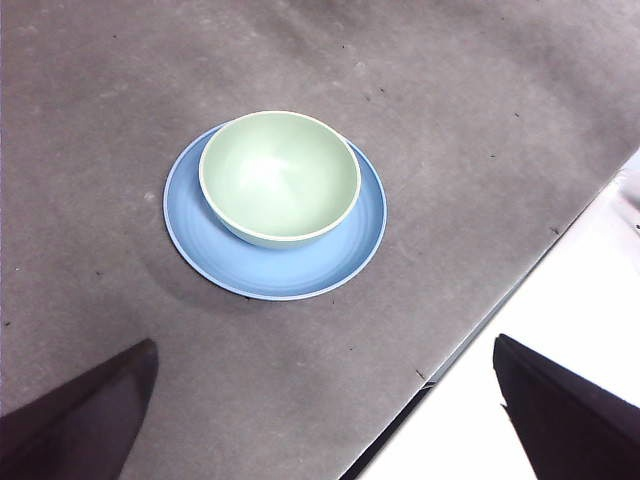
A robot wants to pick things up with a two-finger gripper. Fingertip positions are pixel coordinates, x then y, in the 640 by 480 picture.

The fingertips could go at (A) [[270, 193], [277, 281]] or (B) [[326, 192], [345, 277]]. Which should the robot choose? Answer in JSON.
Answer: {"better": "A", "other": "slips"}

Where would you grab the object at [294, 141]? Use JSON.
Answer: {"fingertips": [[274, 202], [285, 266]]}

